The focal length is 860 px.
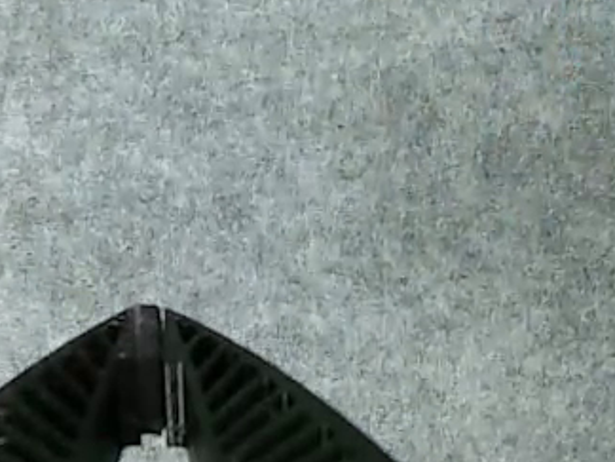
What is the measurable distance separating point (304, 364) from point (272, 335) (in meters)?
0.012

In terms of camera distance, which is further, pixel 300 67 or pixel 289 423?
pixel 300 67

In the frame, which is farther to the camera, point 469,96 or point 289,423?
point 469,96

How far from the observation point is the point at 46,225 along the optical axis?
244mm

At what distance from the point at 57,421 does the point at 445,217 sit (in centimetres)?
16.8

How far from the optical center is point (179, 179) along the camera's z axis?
0.813 feet

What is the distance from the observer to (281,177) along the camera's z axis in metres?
0.250

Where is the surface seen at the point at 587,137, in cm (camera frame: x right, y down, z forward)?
(7.9, -2.7, 25.8)

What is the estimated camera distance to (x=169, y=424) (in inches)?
4.82

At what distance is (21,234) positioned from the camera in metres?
0.244

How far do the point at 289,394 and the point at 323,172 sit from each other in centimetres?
14.6

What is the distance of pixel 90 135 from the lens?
245 mm

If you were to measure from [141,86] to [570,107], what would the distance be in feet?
0.404

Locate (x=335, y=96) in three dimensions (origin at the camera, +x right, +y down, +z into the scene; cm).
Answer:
(0.8, -3.9, 25.1)

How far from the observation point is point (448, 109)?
0.833 ft

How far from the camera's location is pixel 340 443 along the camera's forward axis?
102mm

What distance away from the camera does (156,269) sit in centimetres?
24.7

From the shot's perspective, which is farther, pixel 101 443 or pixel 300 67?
pixel 300 67

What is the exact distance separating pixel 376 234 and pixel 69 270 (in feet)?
0.294

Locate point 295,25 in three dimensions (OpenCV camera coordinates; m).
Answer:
(-0.003, -0.060, 0.250)

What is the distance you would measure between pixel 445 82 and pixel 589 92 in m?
0.040
